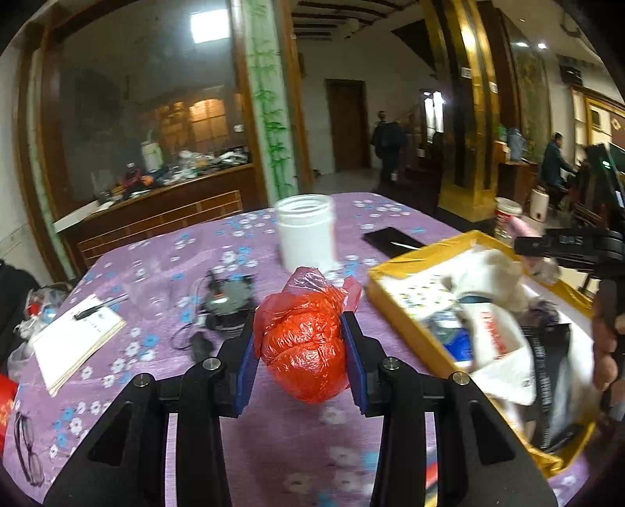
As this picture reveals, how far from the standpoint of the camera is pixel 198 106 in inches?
40.30

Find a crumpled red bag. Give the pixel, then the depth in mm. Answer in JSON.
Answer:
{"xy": [303, 343], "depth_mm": 101}

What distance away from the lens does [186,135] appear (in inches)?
42.46

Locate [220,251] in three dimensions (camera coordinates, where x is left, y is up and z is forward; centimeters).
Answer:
(16.2, 0.8, 47.2)

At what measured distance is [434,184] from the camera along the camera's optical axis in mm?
2501

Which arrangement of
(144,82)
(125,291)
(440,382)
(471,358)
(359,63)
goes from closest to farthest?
(440,382)
(471,358)
(125,291)
(144,82)
(359,63)

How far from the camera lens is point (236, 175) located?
1.121 m

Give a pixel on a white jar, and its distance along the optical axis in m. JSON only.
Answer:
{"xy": [307, 230], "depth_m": 0.330}

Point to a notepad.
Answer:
(76, 339)

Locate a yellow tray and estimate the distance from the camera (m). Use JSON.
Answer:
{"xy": [395, 312], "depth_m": 0.241}

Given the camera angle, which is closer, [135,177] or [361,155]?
[135,177]

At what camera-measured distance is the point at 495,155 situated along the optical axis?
1.529 meters

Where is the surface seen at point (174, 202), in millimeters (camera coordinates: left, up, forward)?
(606, 256, 1036)

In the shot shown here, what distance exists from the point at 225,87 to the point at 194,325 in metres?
1.250

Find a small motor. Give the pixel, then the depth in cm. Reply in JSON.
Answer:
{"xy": [229, 300], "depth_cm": 25.0}

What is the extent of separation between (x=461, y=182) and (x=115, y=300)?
2.388m

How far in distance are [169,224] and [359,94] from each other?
496.8 centimetres

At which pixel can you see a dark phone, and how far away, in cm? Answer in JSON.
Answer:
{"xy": [391, 240], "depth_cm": 42.6}

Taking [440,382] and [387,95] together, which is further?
[387,95]

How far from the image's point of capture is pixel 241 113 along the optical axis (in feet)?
3.579

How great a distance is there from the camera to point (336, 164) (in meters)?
4.802

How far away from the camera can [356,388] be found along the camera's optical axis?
76 mm

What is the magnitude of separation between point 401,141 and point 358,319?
3.228 metres
